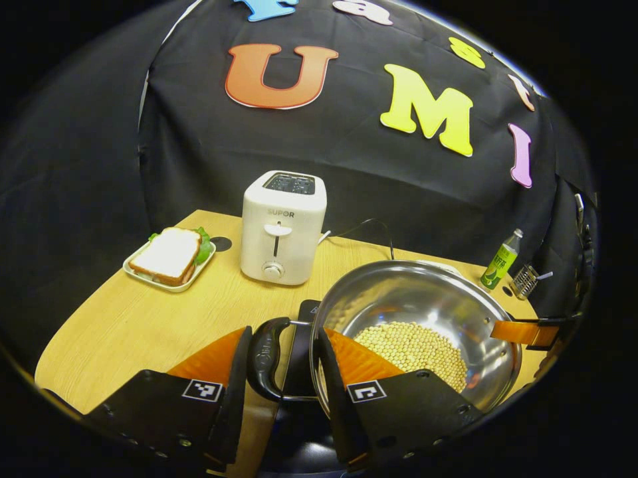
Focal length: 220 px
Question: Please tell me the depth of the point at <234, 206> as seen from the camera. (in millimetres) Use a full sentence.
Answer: From the lens, the point at <234, 206> is about 561 mm away.

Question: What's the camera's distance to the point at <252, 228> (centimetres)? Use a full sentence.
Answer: In camera coordinates, the point at <252, 228> has a depth of 27.8 cm.

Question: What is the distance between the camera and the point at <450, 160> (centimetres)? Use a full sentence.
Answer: The estimated depth of the point at <450, 160> from the camera is 55.0 cm.

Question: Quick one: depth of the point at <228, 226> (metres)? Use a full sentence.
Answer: The estimated depth of the point at <228, 226> from the camera is 0.460 m.

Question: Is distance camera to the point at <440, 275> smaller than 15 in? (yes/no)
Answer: Yes.

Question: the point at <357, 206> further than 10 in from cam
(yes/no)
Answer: Yes.

